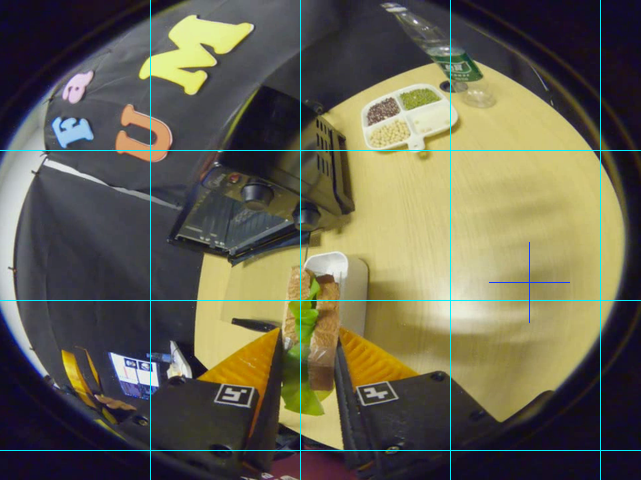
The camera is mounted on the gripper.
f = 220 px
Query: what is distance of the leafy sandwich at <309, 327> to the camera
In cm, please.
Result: 11.8 cm
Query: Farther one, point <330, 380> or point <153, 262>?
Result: Point <153, 262>
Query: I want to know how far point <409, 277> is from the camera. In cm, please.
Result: 21.5 cm
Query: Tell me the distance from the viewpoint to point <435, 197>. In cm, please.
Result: 22.6 cm
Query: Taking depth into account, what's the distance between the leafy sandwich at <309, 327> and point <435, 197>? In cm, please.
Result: 21.4 cm
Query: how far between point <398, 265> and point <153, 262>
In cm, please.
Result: 131.1 cm
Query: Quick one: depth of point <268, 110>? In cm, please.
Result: 23.2 cm
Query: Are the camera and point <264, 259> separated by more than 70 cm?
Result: No
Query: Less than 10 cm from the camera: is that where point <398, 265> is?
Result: No
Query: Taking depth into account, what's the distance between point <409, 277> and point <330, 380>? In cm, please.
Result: 15.4 cm
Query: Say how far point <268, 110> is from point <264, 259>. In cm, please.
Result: 31.2 cm
